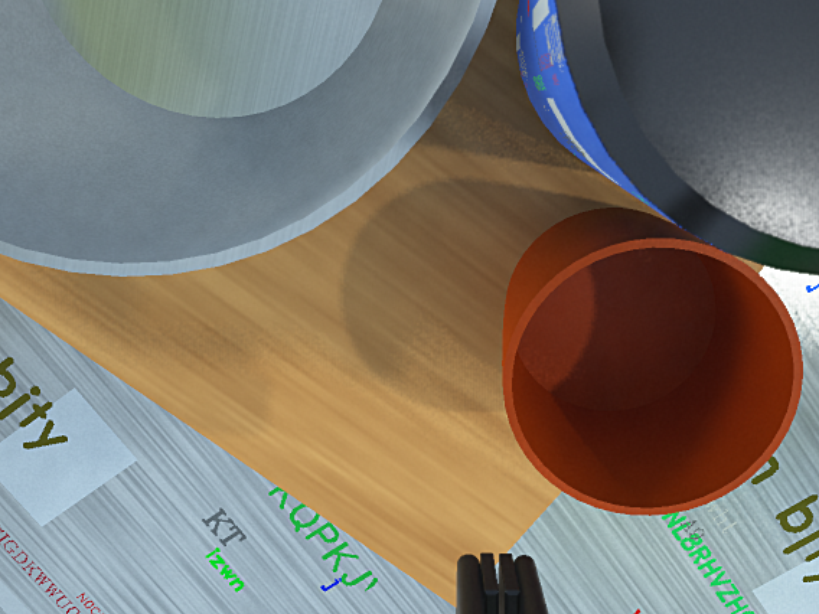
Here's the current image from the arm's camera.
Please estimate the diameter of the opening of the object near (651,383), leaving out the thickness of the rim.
around 5.7 cm

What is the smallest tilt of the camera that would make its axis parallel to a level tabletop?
around 73°

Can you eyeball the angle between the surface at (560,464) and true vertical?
around 1°

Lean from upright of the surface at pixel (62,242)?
around 7°

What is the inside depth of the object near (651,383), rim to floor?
around 4.7 cm

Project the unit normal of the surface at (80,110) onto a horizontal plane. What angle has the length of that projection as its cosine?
around 33°

